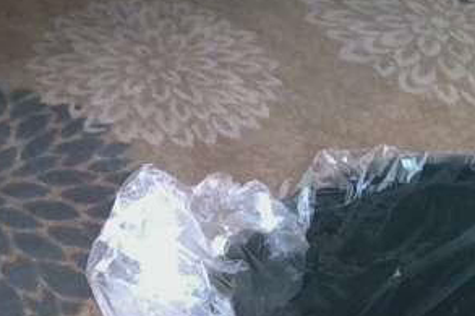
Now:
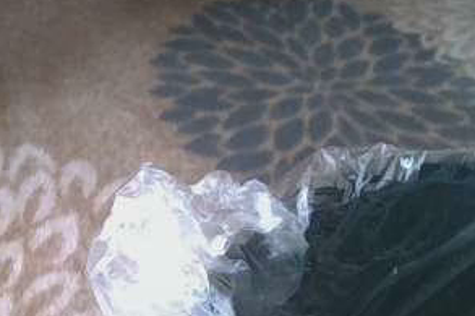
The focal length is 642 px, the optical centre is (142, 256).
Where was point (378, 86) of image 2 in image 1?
[26, 175]
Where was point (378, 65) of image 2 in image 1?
[26, 150]
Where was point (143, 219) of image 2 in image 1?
moved
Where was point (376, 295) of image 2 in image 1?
moved
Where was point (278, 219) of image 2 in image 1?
moved
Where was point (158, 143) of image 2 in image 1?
out of view
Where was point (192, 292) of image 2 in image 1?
moved
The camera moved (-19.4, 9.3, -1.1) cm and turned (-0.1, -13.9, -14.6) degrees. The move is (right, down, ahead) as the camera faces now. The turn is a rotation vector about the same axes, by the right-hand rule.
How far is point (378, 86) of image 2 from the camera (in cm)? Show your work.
In image 1: (26, 175)
Lens distortion: small
Without the rotation = (26, 175) rotated by (0.1, 13.9, 14.6) degrees = (205, 168)
Shift in x = 205 - 378 = -173 px
Pixels from centre = 205 - 142 = 63 px
Depth = (focal length × move right - pixels from centre × move ahead) / shift = (642 × (-19.4) - 63 × (-1.1)) / (-173) = (-12454.8 - (-69.3)) / (-173) = -12385.5 / (-173) = 71.6 cm
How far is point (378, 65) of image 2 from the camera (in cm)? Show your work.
In image 1: (26, 150)
Lens distortion: small
Without the rotation = (26, 150) rotated by (0.1, 13.9, 14.6) degrees = (212, 144)
Shift in x = 212 - 378 = -166 px
Pixels from centre = 212 - 142 = 70 px
Depth = (focal length × move right - pixels from centre × move ahead) / shift = (642 × (-19.4) - 70 × (-1.1)) / (-166) = (-12454.8 - (-77)) / (-166) = -12377.8 / (-166) = 74.6 cm
